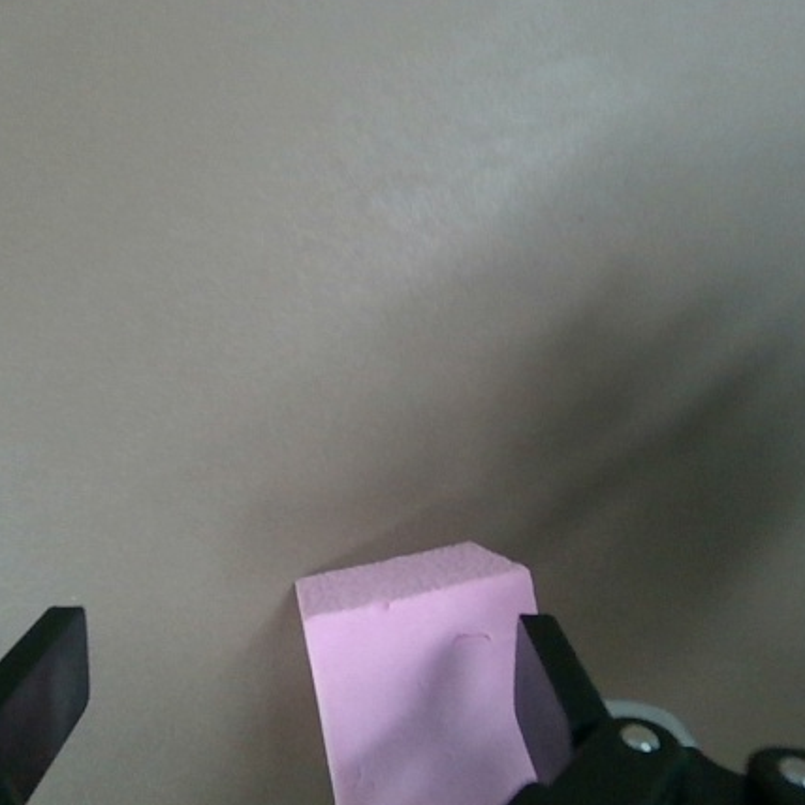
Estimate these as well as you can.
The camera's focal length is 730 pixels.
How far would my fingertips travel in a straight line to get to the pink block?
3.1 centimeters

